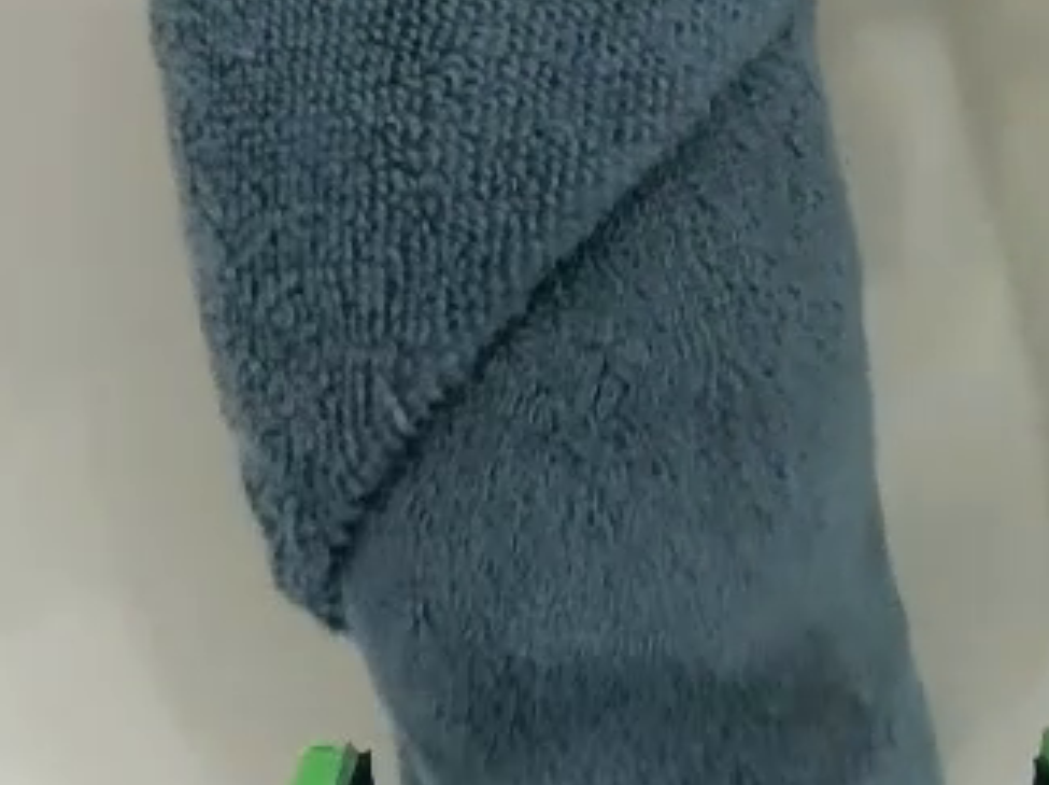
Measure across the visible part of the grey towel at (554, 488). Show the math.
Real span ≈ 8.0 cm
Edge pixels: (263, 531), (873, 442)
Span in pixels = sqrt((873 - 263)^2 + (531 - 442)^2) = 616 px
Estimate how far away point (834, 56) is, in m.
0.188
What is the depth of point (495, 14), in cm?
10.8
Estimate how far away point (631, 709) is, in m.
0.141
